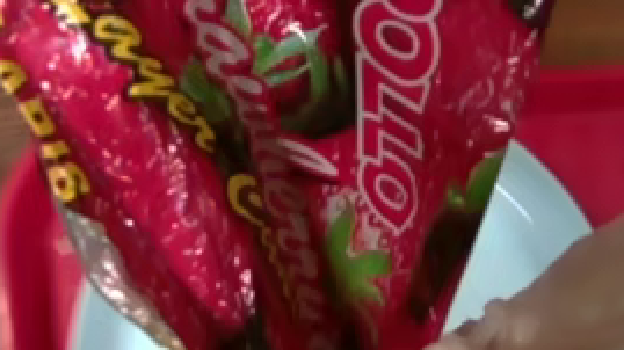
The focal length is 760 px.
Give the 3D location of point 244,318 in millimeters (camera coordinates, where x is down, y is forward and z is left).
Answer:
(14, 73, 7)

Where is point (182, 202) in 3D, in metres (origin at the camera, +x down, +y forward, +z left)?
(0.003, 0.071, 0.012)

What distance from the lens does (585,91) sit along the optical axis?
10.73 inches

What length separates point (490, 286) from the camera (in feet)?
0.86

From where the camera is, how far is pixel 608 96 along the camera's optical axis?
27.6 cm

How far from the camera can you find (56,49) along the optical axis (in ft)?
0.23

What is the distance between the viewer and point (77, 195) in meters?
0.07

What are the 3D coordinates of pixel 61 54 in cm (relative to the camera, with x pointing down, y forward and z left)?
(-1.0, 6.9, 2.2)

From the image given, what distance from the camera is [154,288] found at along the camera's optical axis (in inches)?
2.79

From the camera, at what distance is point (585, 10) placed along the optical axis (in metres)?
0.29

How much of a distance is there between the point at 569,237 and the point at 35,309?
183 mm

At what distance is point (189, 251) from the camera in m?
0.07

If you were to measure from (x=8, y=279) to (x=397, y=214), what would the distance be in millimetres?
197

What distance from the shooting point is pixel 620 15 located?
0.29 metres
